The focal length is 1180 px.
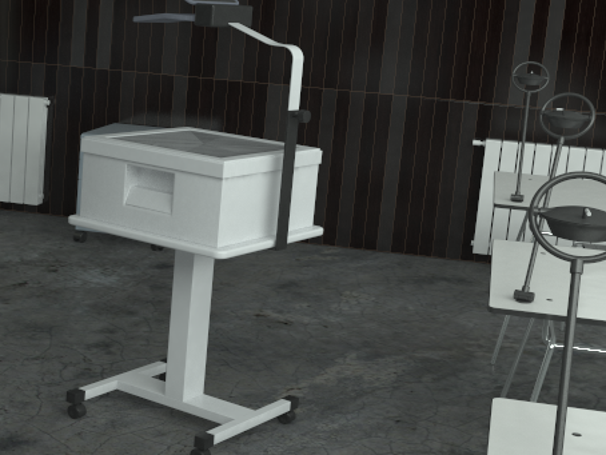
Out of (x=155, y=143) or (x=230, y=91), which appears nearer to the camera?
(x=155, y=143)

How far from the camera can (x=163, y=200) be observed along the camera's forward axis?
351 centimetres

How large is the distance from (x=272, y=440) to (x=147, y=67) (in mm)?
3287

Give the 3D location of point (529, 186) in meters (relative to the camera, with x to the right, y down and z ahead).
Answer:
(0.97, -0.18, 5.10)

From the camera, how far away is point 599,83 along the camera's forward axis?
6.20 meters

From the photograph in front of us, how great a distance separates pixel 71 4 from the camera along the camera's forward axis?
6599 mm

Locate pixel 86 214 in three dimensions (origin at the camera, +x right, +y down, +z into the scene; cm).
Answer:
(-68, -4, 368)

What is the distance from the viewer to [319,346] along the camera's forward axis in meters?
4.82

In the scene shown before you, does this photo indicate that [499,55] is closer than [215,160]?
No

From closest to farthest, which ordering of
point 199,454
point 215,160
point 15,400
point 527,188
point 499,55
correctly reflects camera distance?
point 215,160
point 199,454
point 15,400
point 527,188
point 499,55

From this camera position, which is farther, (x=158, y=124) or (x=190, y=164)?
(x=158, y=124)

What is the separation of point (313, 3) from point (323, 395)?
278 centimetres

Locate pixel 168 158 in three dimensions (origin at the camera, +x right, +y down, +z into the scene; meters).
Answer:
(-0.39, -0.20, 3.45)

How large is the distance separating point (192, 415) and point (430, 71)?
9.75ft

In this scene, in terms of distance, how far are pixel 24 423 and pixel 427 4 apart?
11.3 ft

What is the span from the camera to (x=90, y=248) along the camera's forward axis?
6.15 metres

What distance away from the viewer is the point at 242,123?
657cm

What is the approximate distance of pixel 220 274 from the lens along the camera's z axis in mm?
5845

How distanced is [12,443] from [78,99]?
133 inches

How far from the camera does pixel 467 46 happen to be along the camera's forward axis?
247 inches

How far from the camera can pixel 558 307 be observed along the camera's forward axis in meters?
3.12

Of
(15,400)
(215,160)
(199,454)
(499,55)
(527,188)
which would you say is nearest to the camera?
(215,160)

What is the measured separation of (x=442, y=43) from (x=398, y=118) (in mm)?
468
